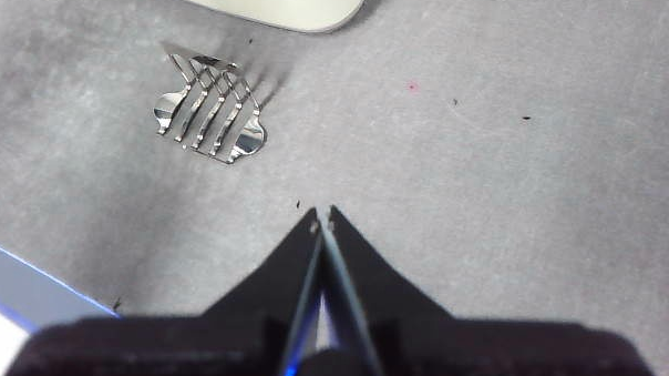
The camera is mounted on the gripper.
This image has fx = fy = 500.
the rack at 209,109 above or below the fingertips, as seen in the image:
above
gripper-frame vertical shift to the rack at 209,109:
down by 0.076 metres
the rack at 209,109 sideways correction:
left by 0.101 metres
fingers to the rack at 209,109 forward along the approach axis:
0.314 metres
